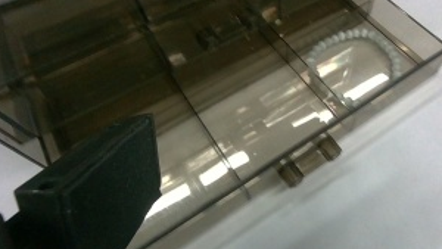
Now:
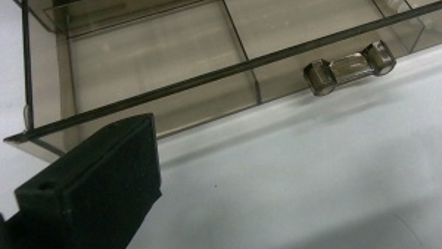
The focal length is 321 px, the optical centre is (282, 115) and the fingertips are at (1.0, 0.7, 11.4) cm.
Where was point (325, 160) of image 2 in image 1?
[308, 232]
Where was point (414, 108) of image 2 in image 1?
[363, 174]
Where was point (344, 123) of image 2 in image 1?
[315, 199]
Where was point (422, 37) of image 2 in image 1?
[356, 118]
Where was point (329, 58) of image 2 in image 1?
[294, 157]
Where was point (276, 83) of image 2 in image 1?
[260, 184]
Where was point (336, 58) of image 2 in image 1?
[299, 154]
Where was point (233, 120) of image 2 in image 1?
[233, 216]
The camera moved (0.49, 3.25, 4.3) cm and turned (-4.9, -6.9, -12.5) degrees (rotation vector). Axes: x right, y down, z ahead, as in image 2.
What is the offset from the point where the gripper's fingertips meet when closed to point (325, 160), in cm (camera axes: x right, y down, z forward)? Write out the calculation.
Match in image 1: (308, 232)
Lens distortion: small
With the camera's turn undone = (308, 232) rotated by (4.9, 6.9, 12.5) degrees = (323, 210)
Disparity in y = 210 - 160 = 50 px
Pixels from centre = 210 - 115 = 95 px
Depth = (focal length * move down - pixels from centre * move ahead) / disparity = (321 * 3.25 - 95 * 4.3) / 50 = (1043.25 - 408.5) / 50 = 634.75 / 50 = 12.7 cm
Right of the camera = (x - centre x) * depth / focal length = (325 - 282) * 12.7 / 321 = 1.7 cm
Down from the camera = (y - centre y) * depth / focal length = (160 - 115) * 12.7 / 321 = 1.8 cm
From the fingertips = (right, down, depth) - fingertips = (1.7, 1.8, 12.7) - (1.0, 0.7, 11.4) = (0.7, 1.1, 1.3) cm
Between the fingers? maybe
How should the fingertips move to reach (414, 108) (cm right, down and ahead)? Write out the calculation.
Match in image 1: (363, 174)
Lens distortion: small
With the camera's turn undone = (363, 174) rotated by (4.9, 6.9, 12.5) degrees = (392, 168)
Disparity in y = 168 - 108 = 60 px
Pixels from centre = 168 - 115 = 53 px
Depth = (focal length * move down - pixels from centre * move ahead) / disparity = (321 * 3.25 - 53 * 4.3) / 60 = (1043.25 - 227.9) / 60 = 815.35 / 60 = 13.6 cm
Right of the camera = (x - centre x) * depth / focal length = (414 - 282) * 13.6 / 321 = 5.6 cm
Down from the camera = (y - centre y) * depth / focal length = (108 - 115) * 13.6 / 321 = -0.3 cm
From the fingertips = (right, down, depth) - fingertips = (5.6, -0.3, 13.6) - (1.0, 0.7, 11.4) = (4.6, -1.0, 2.2) cm
Between the fingers? no
